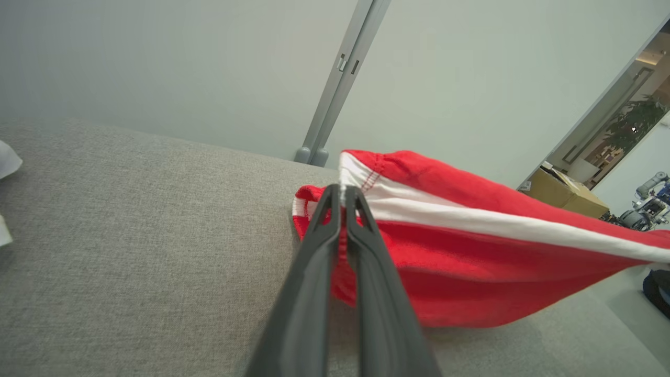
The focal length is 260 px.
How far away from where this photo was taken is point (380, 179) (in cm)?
10.5

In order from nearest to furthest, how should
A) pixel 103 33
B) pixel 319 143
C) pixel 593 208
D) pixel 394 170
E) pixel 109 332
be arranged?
pixel 394 170 < pixel 109 332 < pixel 103 33 < pixel 319 143 < pixel 593 208

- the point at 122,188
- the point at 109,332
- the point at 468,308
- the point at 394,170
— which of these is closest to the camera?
the point at 394,170

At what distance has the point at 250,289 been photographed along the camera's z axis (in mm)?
183

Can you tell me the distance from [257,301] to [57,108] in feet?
2.001

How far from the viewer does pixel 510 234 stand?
12.2 centimetres

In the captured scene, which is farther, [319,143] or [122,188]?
[319,143]

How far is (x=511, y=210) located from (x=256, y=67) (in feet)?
1.802

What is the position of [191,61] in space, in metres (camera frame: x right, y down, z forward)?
(-0.282, -0.237, 0.497)

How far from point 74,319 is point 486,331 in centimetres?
31.8

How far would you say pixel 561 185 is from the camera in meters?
0.986

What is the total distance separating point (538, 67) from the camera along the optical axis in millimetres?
765

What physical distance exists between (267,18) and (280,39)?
4.4 cm

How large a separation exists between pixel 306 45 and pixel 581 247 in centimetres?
56.1

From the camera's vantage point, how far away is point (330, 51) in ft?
1.861

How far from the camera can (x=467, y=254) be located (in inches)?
5.13

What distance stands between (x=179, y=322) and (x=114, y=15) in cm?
54.2

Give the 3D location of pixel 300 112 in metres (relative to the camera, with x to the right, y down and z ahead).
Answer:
(-0.083, -0.170, 0.634)

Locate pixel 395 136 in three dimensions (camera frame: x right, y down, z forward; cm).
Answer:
(18.5, -13.4, 77.2)

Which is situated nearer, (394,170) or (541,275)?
(394,170)

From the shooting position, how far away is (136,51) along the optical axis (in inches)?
18.09

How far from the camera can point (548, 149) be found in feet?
3.308

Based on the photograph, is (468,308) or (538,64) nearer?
(468,308)
